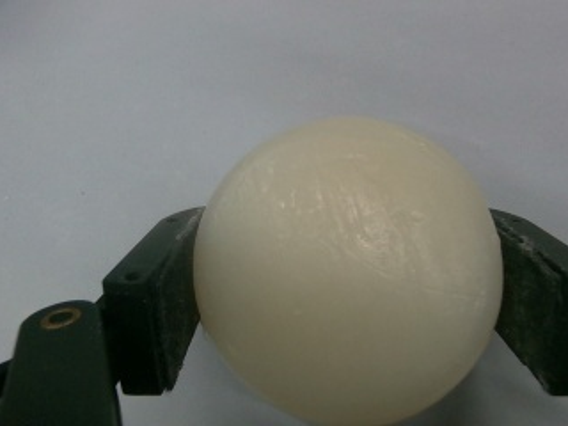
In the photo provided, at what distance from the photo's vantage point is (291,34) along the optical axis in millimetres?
129

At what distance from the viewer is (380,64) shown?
0.12 meters

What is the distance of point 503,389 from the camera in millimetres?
91

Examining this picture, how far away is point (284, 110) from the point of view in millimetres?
122

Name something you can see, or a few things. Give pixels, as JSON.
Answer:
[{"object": "soap", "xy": [350, 258]}]

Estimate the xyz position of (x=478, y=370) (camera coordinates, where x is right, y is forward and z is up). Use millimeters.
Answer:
(49, 93, -39)

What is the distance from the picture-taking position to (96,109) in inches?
5.29

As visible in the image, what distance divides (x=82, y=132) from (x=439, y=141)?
11.5 cm

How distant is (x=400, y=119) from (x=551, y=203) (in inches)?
1.87

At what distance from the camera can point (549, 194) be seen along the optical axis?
3.96 inches

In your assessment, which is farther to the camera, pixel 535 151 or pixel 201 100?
pixel 201 100

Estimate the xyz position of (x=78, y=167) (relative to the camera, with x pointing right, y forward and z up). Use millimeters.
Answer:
(-66, 129, 15)

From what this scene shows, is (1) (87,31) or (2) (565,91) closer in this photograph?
(2) (565,91)

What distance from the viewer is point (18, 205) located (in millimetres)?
129

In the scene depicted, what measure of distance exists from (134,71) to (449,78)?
0.10m

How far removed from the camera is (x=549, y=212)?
0.326ft
